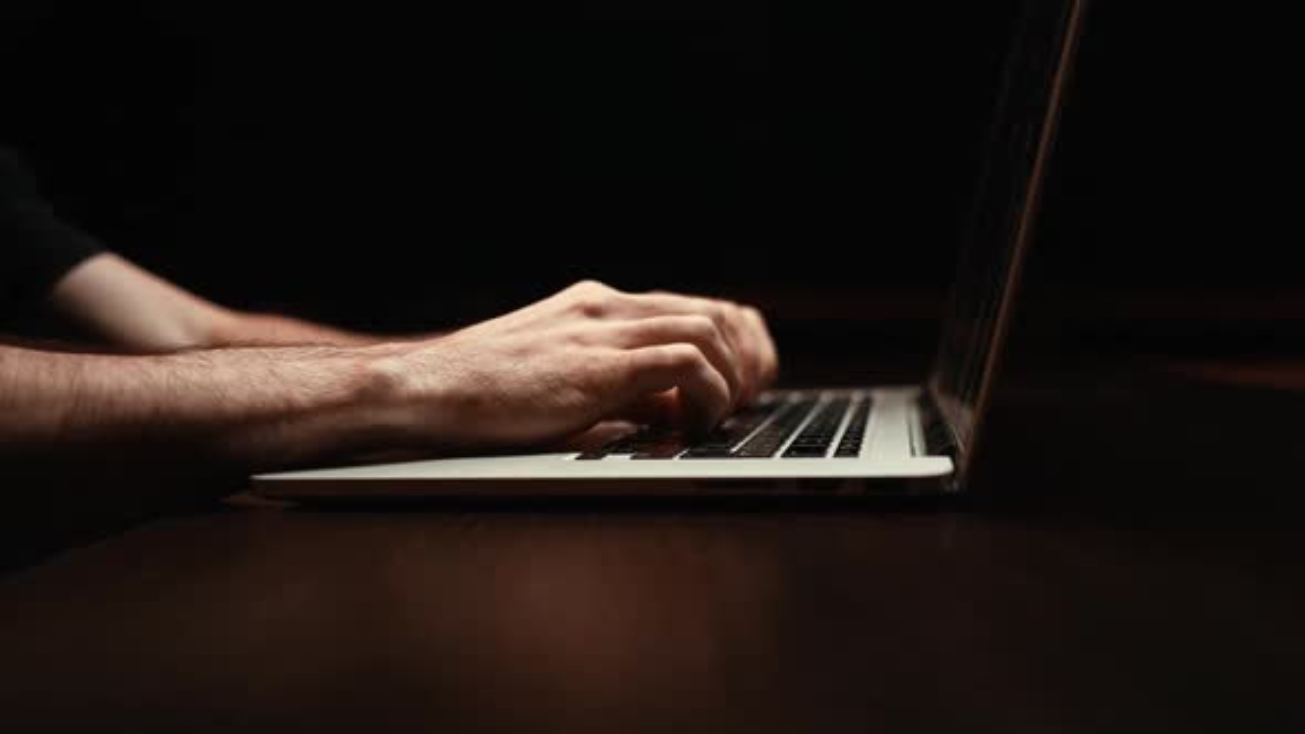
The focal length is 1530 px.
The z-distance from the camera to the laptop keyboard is 0.516 m.
